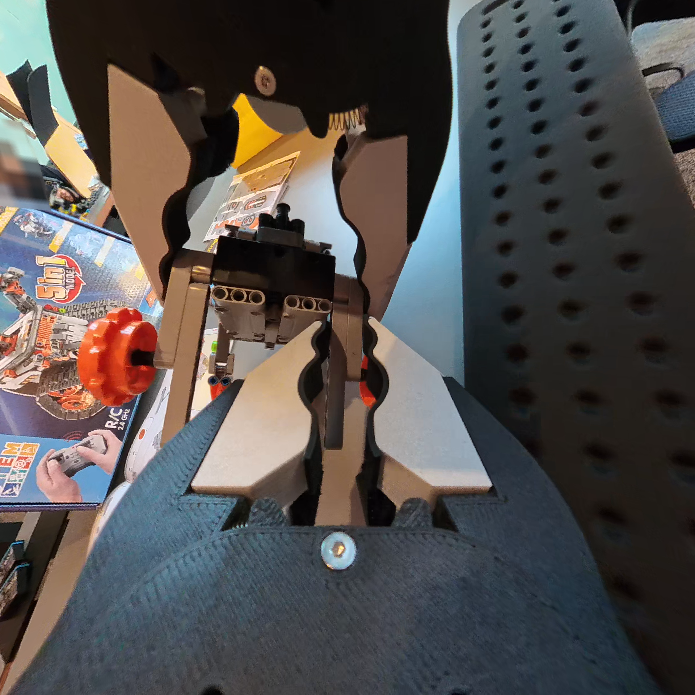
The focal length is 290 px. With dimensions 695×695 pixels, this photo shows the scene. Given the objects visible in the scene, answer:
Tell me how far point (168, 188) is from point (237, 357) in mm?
216

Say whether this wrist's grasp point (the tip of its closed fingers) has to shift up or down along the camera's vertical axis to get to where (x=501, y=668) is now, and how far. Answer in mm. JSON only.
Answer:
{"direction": "down", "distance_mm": 57}

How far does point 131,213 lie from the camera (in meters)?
0.111

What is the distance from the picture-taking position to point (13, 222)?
329 mm

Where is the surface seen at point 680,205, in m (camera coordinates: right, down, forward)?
(0.147, -0.063, 0.129)

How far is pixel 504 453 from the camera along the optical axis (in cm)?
7.1

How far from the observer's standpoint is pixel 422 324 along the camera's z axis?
0.200m

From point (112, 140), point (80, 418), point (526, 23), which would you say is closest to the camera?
point (112, 140)

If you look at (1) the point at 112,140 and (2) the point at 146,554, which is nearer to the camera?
(2) the point at 146,554

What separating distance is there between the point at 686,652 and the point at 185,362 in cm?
19.4

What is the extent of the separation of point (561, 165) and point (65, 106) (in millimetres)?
5359

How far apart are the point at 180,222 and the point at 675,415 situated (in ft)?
0.680

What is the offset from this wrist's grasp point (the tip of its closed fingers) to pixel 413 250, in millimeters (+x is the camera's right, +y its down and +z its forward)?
(52, -62, 75)

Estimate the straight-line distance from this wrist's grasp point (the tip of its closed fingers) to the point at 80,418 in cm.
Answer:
34.1

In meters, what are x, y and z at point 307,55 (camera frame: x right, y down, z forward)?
(-0.011, -0.077, 0.076)

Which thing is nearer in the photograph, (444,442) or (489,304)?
(444,442)

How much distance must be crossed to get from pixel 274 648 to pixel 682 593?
131 millimetres

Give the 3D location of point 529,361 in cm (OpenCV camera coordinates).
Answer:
(8.6, 0.7, 13.8)

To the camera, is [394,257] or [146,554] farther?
[394,257]

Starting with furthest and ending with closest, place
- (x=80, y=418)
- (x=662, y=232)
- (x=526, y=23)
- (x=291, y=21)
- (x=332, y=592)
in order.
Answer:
(x=80, y=418) > (x=526, y=23) > (x=662, y=232) > (x=291, y=21) > (x=332, y=592)

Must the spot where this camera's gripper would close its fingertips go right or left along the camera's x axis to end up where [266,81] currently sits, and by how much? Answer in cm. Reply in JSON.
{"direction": "left", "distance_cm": 2.2}

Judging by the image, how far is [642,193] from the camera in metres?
0.139

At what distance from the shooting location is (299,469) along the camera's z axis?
7.1 cm

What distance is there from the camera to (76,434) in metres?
0.309

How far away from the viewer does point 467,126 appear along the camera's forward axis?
0.708 feet

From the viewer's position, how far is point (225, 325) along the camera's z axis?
15.6 centimetres

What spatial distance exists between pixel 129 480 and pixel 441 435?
0.389m
